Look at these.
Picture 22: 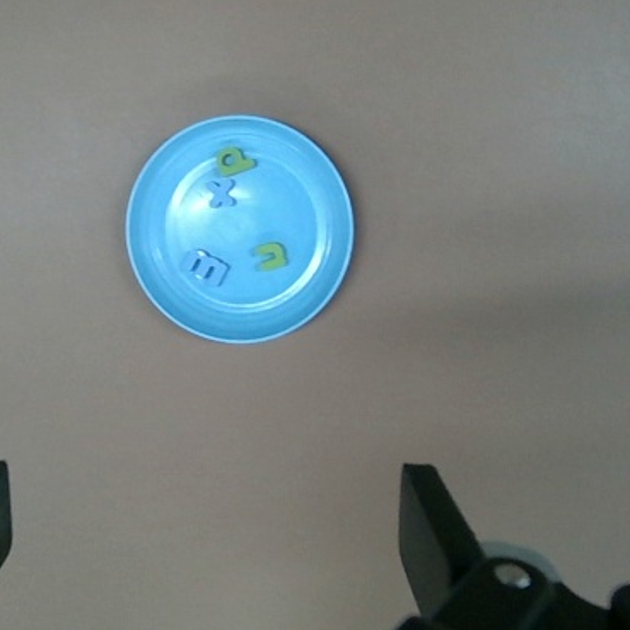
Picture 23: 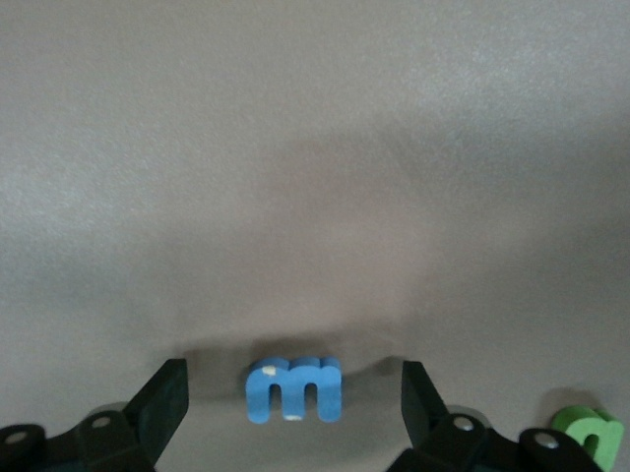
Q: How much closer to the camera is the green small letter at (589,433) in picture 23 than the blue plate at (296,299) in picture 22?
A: 44.4 centimetres.
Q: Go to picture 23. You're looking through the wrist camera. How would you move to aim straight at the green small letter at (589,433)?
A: Right: 11.8 centimetres, down: 1.3 centimetres.
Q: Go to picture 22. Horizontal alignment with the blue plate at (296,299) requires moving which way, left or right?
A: Right.
